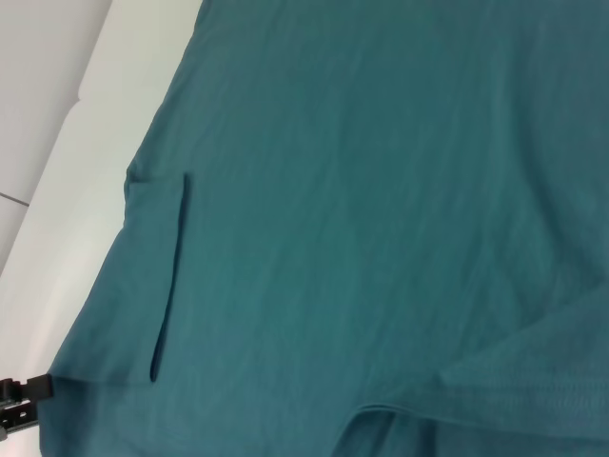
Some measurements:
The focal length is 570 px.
- Give me the direct distance from the shirt @ (362, 209) to pixel (402, 396). Measure in cm. Leave out the unit.
= 12.3
- Give me the direct distance from pixel (532, 16) to pixel (396, 390). Measure in cm. Leave out the unit.
= 23.0
- Give me the direct distance from pixel (49, 208) to pixel (502, 190). Measure in cm. Leave out the unit.
= 60.3
- Give me the direct distance from pixel (68, 102) to pixel (452, 431). Measure in cm. Leave out the unit.
= 74.1
- What's the z-distance of the shirt @ (362, 209) from the camera in cm? Leave out the unit.
= 37.6
- What distance is pixel (402, 396) from the camera at in cm? Leave out the unit.
= 30.8
- what depth is pixel (68, 102) at
Measure in cm. Leave out the unit.
= 83.1
- Give the depth of pixel (532, 16) relative to the camera. Measure in cm. Leave out the unit.
= 34.2
